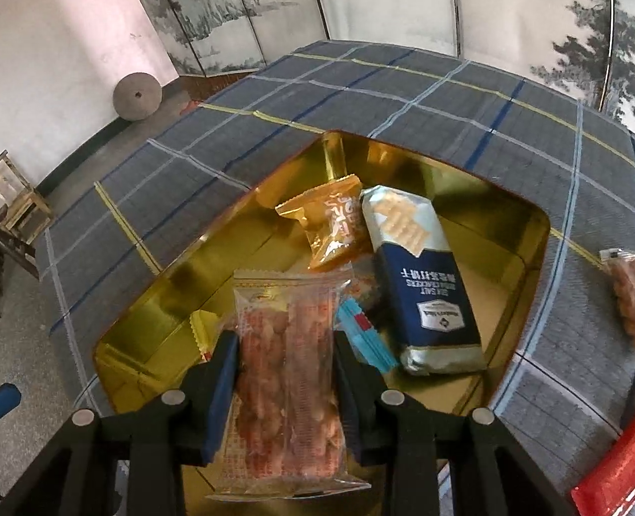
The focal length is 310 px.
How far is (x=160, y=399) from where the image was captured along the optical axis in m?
0.071

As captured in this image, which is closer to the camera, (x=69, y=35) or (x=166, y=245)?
(x=166, y=245)

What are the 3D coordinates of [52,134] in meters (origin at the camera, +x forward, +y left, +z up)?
(1.814, 2.307, 1.119)

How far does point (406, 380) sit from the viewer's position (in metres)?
0.156

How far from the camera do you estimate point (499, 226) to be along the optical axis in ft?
0.600

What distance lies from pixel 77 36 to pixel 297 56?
264.0 centimetres

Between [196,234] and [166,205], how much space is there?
0.072 metres

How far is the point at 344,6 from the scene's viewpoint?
2.710 ft

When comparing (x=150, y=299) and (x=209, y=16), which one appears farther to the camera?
(x=209, y=16)

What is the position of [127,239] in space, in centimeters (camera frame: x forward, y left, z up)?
(27.3, 19.3, 1.9)

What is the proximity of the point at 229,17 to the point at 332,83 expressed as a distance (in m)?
1.297

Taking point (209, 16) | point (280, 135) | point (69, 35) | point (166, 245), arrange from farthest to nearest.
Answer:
point (69, 35)
point (209, 16)
point (280, 135)
point (166, 245)

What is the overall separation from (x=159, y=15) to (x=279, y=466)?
2.218 metres

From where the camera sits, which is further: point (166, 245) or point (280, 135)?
point (280, 135)

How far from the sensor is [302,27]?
1002 millimetres

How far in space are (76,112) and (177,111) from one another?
101.0 centimetres

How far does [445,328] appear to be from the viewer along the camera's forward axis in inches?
5.57

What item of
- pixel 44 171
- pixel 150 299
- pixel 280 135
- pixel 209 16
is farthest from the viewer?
pixel 44 171

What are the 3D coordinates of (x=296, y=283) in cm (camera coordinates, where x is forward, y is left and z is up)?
(13.3, 0.9, -1.1)

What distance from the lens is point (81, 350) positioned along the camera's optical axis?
0.650ft

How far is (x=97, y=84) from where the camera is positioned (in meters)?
1.905

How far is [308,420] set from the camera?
9.8 cm

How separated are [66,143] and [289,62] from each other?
8.974ft
